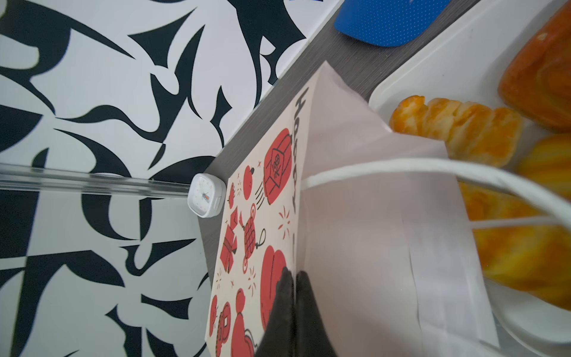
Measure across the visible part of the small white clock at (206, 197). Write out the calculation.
Real size ≈ 9.8 cm
Edge pixels: (202, 217), (211, 175)
Size in the image = √((211 - 202)² + (217 - 175)²) = 43 px
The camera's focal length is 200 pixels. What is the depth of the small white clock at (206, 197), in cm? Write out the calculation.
Distance = focal length × real size / size in the image = 200 × 9.8 / 43 = 45.6 cm
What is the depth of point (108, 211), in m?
0.479
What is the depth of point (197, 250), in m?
0.578
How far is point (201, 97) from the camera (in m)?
0.436
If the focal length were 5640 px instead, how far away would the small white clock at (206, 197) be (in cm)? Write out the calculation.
Distance = focal length × real size / size in the image = 5640 × 9.8 / 43 = 1285.4 cm
